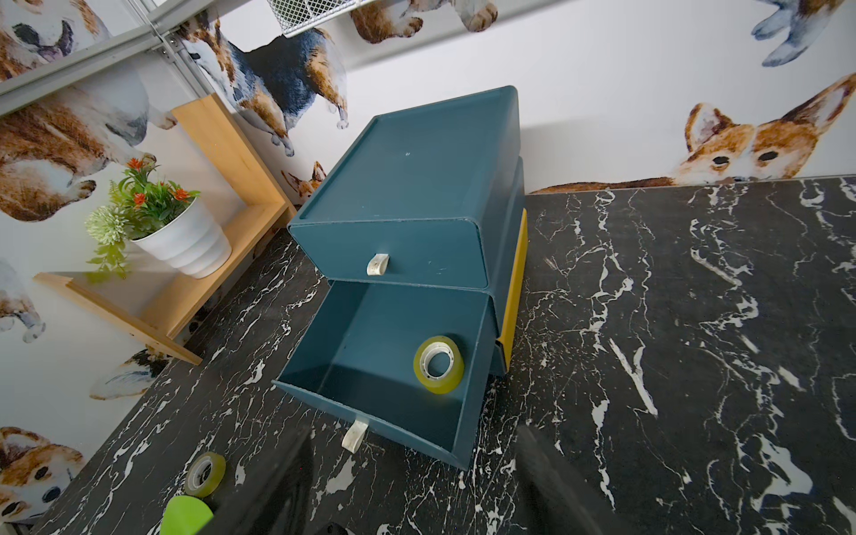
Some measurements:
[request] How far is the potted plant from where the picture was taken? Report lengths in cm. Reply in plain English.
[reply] From the look of it, the potted plant is 53.7 cm from the camera.
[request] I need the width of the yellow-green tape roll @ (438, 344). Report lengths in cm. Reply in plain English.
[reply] Width-wise, the yellow-green tape roll @ (438, 344) comes in at 4.7 cm.
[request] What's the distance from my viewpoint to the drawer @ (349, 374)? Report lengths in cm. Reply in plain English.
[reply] In camera coordinates, the drawer @ (349, 374) has a depth of 33.9 cm.
